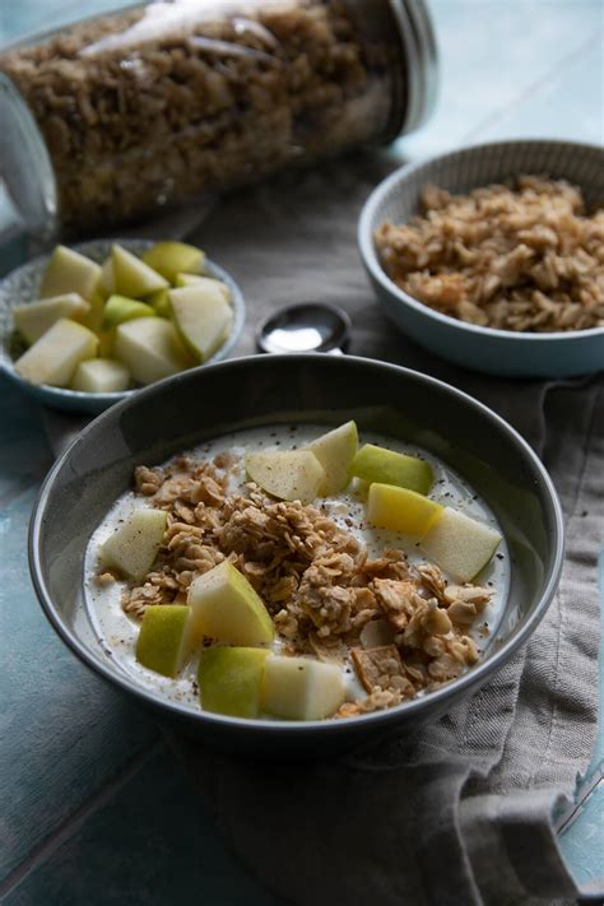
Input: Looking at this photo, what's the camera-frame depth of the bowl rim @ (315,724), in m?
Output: 0.428 m
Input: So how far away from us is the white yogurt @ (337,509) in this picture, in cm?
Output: 51.5 cm
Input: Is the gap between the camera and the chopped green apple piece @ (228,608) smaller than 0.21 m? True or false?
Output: false
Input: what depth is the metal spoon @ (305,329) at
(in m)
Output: 0.625 m
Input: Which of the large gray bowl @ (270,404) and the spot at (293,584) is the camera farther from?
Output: the large gray bowl @ (270,404)
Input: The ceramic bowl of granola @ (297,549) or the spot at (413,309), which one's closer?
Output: the ceramic bowl of granola @ (297,549)
